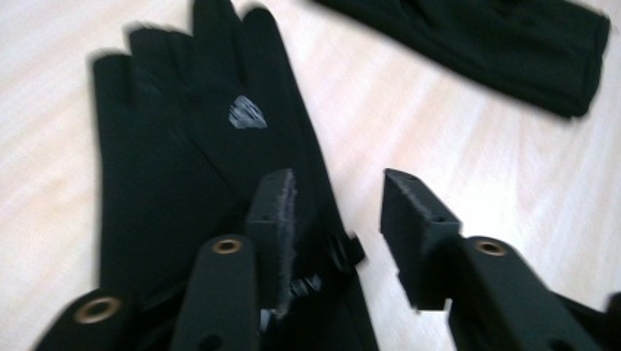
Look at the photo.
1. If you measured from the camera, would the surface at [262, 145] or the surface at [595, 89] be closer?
the surface at [262, 145]
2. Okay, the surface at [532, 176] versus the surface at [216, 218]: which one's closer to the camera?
the surface at [216, 218]
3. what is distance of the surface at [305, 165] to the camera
approx. 0.144 m
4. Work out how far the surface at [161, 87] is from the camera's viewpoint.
approx. 0.153 m
